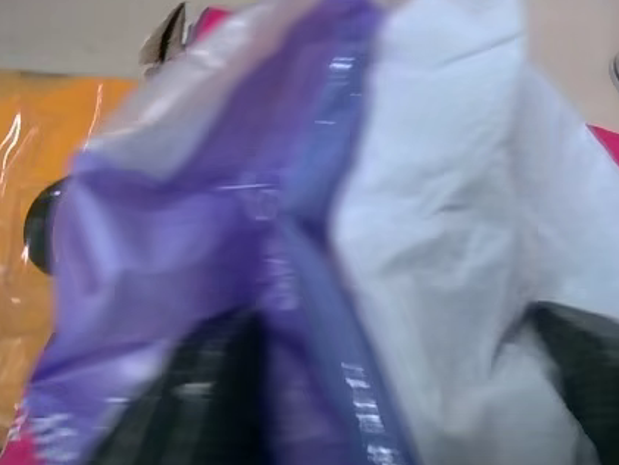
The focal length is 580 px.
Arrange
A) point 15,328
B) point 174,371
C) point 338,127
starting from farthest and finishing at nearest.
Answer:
point 15,328
point 338,127
point 174,371

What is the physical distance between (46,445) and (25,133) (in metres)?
0.093

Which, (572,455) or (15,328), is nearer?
(572,455)

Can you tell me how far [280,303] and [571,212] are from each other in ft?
0.202

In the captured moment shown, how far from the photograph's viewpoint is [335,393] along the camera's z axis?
0.274 feet

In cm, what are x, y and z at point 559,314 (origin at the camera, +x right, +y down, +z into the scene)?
(4.3, 1.4, 9.5)

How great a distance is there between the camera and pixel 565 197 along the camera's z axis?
0.369 ft

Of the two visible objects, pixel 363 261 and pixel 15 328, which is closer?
pixel 363 261

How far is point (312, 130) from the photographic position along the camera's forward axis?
10.3 cm

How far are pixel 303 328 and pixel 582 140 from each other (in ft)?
0.244

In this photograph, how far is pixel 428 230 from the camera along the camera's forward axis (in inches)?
3.58

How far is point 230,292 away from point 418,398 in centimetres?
3.7

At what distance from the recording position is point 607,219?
114mm

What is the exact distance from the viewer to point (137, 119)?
100 millimetres

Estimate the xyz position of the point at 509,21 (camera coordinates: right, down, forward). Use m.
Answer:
(0.036, -0.038, 0.103)

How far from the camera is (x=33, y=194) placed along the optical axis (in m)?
0.146

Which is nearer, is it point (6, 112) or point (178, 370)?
point (178, 370)

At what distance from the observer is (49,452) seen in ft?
0.291

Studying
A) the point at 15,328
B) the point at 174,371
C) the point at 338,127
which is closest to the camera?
the point at 174,371

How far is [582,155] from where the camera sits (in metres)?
0.118

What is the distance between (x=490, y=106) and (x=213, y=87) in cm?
4.8

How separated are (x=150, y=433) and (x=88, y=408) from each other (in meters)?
0.026

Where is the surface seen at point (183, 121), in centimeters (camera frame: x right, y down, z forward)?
(-2.2, -1.9, 10.2)
